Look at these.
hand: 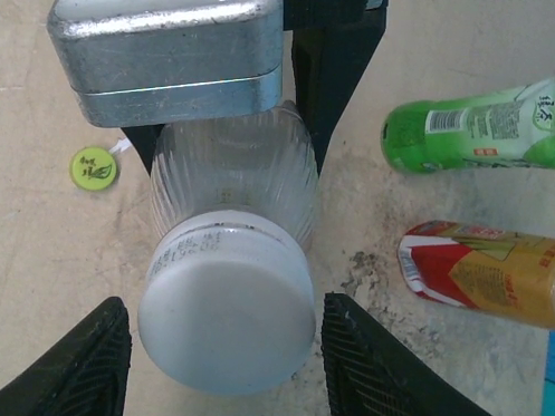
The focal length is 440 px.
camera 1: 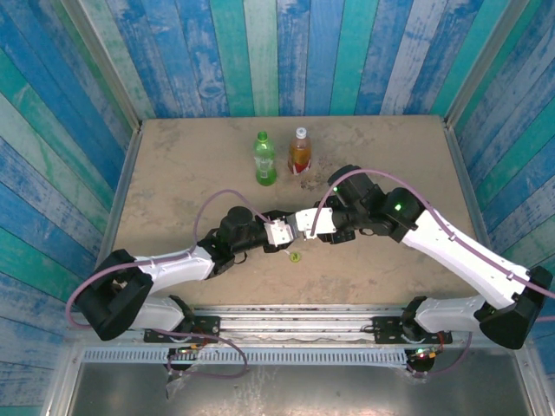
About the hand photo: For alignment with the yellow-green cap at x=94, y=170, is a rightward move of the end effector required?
No
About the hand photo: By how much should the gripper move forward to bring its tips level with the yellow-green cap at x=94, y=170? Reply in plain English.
The fingertips would come level with the yellow-green cap at x=94, y=170 after a forward move of 0.186 metres.
